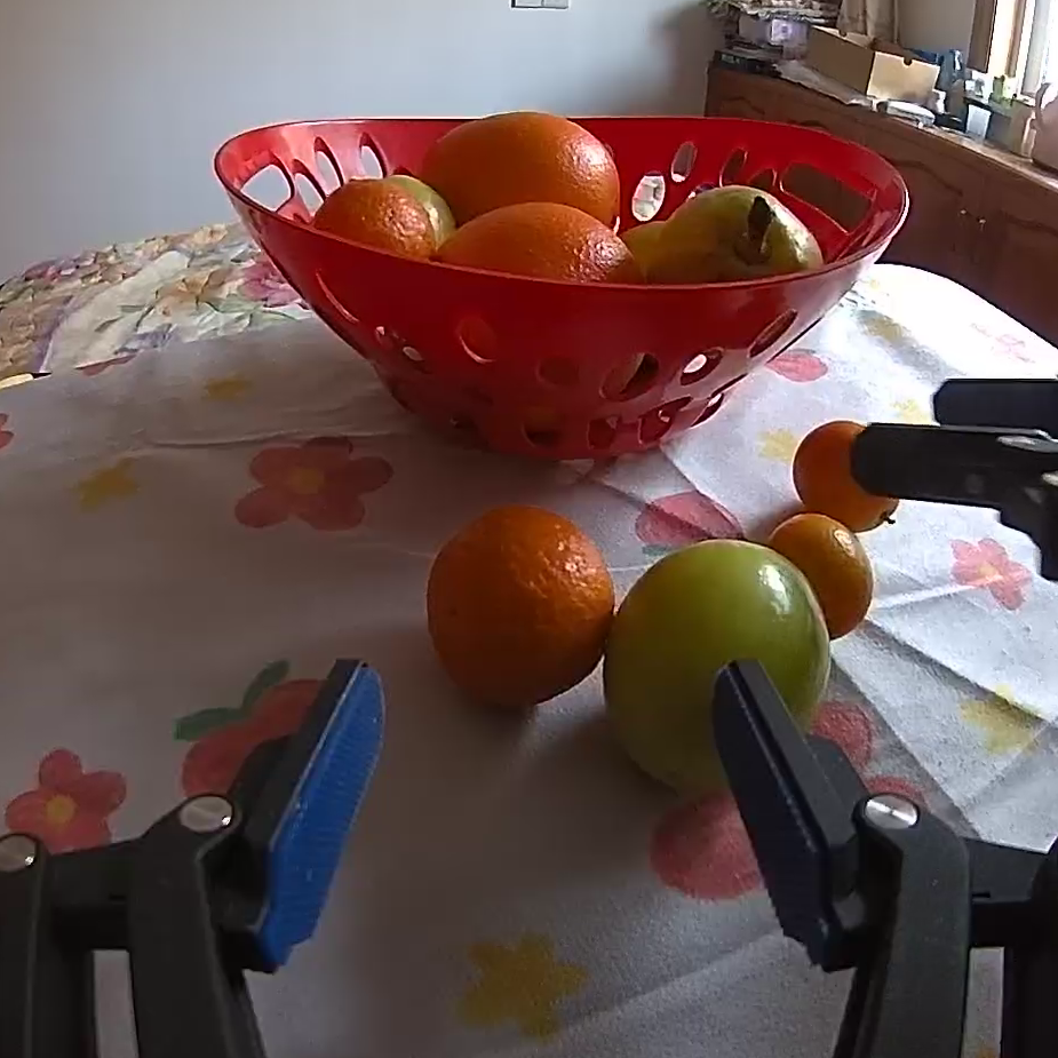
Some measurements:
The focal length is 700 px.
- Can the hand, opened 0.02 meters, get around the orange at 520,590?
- no
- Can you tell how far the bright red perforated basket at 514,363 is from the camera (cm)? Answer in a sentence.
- The bright red perforated basket at 514,363 appears at a camera distance of 17.4 centimeters.
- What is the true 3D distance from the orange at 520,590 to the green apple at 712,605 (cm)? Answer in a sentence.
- Measured point to point, the orange at 520,590 and the green apple at 712,605 are 3.9 centimeters apart.
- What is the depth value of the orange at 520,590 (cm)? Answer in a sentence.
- From where the picture was taken, the orange at 520,590 is about 14.3 centimeters away.
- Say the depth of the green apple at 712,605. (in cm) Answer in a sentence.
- The distance between the lens and the green apple at 712,605 is 13.3 centimeters.
